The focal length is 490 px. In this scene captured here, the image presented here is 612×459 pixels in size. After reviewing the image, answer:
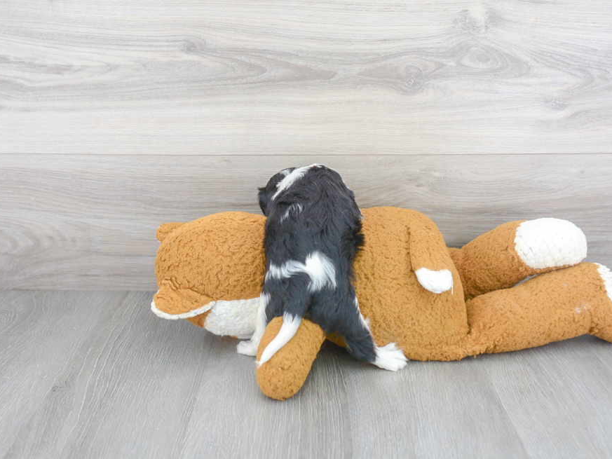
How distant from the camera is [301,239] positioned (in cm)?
80

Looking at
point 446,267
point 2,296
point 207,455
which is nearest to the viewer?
point 207,455

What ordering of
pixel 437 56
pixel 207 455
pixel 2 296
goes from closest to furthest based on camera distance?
pixel 207 455, pixel 437 56, pixel 2 296

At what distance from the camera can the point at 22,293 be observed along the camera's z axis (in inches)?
48.8

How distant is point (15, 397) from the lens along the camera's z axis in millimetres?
841

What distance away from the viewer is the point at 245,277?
87 cm

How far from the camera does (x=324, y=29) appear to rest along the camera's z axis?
3.36 feet

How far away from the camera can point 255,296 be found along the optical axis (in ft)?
2.91

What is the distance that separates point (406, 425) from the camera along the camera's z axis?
74 cm

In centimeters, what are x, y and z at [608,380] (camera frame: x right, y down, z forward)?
(53, 26, 84)

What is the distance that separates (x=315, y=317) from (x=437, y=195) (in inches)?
18.4

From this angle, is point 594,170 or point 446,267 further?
point 594,170

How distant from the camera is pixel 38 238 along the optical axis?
120 centimetres

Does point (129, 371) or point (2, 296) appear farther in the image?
point (2, 296)

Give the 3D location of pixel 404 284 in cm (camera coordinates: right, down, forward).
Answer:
(17, 10, 86)

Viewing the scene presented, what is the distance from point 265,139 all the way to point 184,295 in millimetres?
405

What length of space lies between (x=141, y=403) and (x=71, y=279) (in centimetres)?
56

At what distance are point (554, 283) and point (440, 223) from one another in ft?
0.95

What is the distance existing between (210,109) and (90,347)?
0.56 m

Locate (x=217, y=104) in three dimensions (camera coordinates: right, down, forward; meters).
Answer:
(-0.19, -0.27, 1.07)

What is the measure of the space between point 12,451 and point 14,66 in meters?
0.81

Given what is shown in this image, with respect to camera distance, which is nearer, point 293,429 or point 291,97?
point 293,429

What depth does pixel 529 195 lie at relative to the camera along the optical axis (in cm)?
109
